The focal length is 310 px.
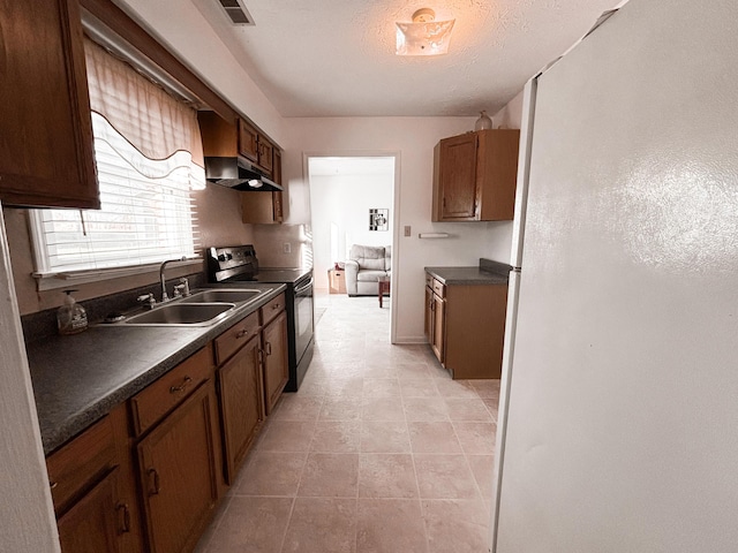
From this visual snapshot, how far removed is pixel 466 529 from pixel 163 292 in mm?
1919

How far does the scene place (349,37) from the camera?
1805 millimetres

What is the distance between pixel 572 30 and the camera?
1781 millimetres

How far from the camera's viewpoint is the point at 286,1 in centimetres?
151

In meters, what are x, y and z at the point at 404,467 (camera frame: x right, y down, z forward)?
(0.20, 1.06, 1.70)

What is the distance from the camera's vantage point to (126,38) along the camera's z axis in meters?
1.17

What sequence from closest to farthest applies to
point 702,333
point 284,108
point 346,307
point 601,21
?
point 702,333, point 601,21, point 284,108, point 346,307

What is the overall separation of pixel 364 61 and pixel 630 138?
6.61 feet

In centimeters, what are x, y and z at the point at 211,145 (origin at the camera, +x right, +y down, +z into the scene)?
(-105, -88, 204)

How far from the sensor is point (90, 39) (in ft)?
3.85

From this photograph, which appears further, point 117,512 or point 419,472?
point 419,472

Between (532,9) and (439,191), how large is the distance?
1557 millimetres

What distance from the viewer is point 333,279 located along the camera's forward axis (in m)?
6.29

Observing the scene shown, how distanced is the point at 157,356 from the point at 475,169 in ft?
8.70

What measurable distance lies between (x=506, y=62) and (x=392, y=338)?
266 centimetres

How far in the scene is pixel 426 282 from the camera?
11.0 ft

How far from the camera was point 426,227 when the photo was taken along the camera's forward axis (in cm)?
328

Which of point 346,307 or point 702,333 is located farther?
point 346,307

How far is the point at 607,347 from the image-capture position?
601 mm

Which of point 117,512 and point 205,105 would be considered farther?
point 205,105

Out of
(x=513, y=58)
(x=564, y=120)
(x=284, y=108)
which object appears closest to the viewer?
(x=564, y=120)

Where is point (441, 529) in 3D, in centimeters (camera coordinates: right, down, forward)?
(32, 112, 135)

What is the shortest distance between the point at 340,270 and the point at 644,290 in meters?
5.90
